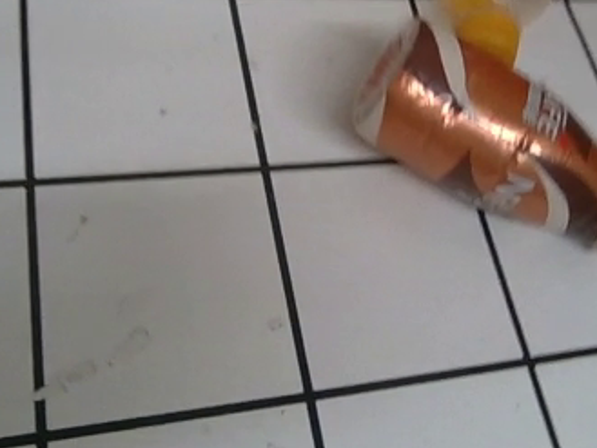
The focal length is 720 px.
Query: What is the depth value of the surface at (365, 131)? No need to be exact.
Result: Approximately 31 cm
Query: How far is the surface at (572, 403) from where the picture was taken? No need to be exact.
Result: Approximately 31 cm
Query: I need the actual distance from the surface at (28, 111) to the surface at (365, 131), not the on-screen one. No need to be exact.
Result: Approximately 14 cm
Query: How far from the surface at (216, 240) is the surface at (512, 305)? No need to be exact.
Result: Approximately 13 cm
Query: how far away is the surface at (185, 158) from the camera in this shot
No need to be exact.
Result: Approximately 31 cm
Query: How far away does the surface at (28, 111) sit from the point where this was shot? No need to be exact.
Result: Approximately 30 cm
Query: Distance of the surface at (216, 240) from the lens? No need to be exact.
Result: Approximately 30 cm
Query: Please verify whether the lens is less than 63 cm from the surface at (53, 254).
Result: Yes
